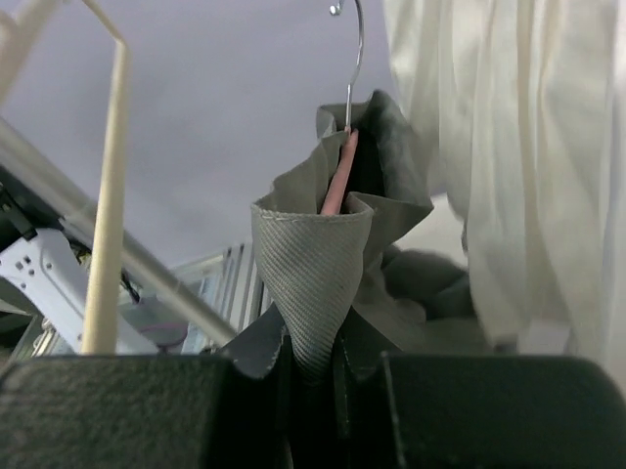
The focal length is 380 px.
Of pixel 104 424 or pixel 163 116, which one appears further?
pixel 163 116

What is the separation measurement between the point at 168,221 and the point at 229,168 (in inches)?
7.16

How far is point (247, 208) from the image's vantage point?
0.68 meters

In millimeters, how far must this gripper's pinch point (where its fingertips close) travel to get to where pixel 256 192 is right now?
521

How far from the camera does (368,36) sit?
45.9 cm

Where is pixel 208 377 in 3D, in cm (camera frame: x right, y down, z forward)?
(-1.0, 1.3, 3.5)

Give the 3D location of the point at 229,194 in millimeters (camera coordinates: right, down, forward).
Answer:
(-149, -75, 655)

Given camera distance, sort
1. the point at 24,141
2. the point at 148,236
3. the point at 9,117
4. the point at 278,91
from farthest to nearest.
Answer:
the point at 148,236
the point at 9,117
the point at 278,91
the point at 24,141

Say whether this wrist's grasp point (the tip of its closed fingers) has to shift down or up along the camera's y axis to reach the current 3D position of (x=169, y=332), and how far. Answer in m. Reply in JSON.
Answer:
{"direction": "down", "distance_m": 0.150}

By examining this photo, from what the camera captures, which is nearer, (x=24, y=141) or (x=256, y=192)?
(x=24, y=141)

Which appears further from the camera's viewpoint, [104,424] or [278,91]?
[278,91]

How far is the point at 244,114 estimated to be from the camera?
0.54m

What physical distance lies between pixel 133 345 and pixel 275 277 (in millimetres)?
417

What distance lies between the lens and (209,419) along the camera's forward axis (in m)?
0.03

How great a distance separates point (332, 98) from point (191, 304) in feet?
1.10

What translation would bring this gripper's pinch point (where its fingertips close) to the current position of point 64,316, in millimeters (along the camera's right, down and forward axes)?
(-274, 65, 265)

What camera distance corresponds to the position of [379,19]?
1.456 feet

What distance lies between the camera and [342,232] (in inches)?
3.36

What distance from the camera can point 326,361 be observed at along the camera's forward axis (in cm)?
8.8

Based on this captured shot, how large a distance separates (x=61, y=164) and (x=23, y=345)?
6.467ft

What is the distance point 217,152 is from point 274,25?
210 millimetres

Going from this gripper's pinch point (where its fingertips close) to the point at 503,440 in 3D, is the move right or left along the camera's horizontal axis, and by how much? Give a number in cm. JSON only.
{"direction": "right", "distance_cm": 1.7}

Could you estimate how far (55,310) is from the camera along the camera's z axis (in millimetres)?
412

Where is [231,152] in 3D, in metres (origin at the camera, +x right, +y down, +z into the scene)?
(-0.131, -0.132, 0.588)

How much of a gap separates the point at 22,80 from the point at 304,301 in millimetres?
626

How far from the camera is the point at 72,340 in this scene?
16.54 inches

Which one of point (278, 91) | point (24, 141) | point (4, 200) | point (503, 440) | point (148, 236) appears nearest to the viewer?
point (503, 440)
